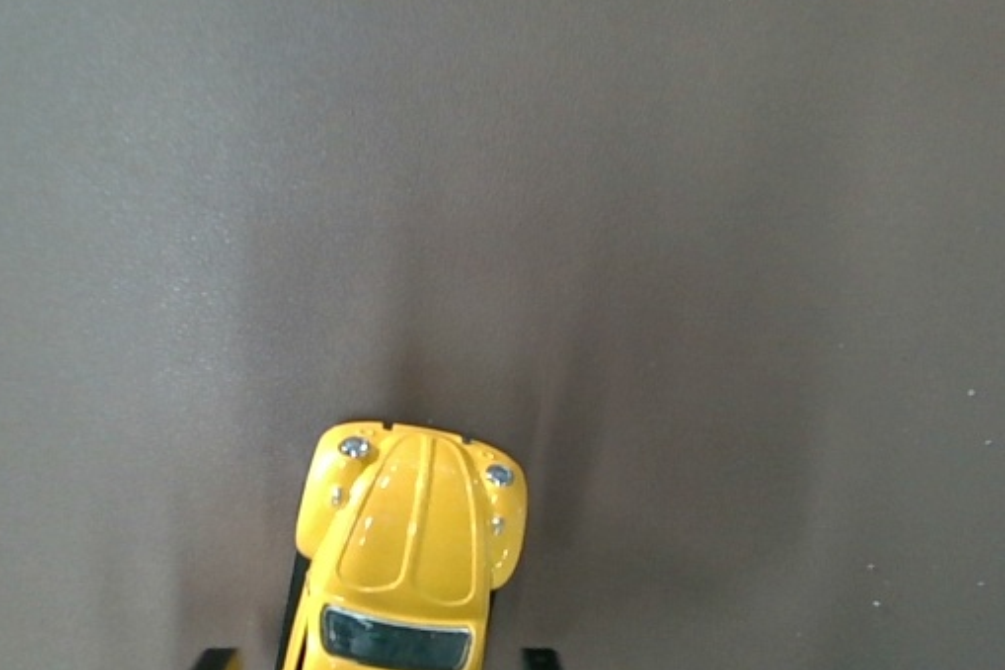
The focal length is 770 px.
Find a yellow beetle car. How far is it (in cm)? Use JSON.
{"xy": [413, 512], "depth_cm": 15.2}
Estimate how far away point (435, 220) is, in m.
0.169
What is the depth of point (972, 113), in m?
0.172
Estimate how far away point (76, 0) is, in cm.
15.9
